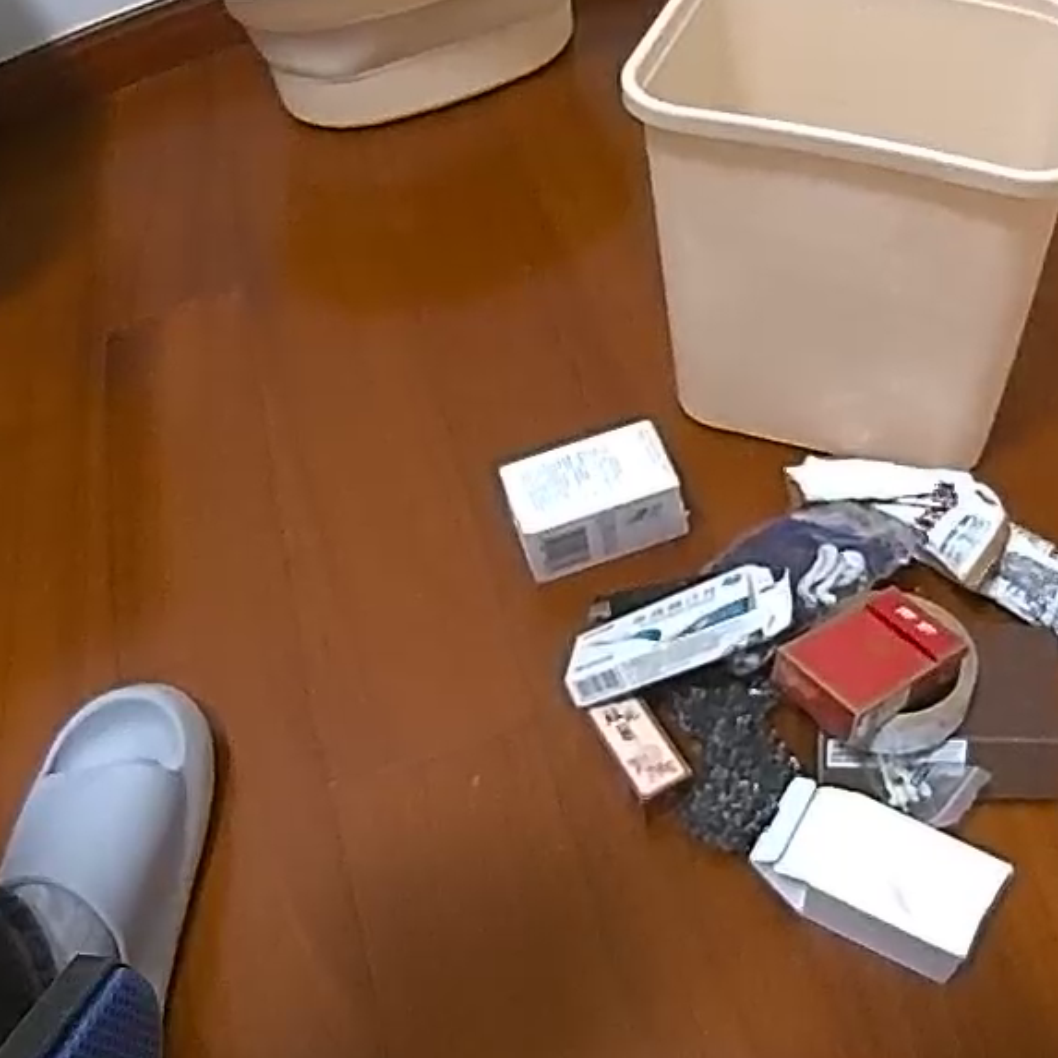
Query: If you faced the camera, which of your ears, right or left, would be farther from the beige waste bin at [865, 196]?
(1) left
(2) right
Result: 2
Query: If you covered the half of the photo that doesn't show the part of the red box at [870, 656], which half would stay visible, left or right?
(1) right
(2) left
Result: 1
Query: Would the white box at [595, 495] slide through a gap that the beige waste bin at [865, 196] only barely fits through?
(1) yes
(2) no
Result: 1
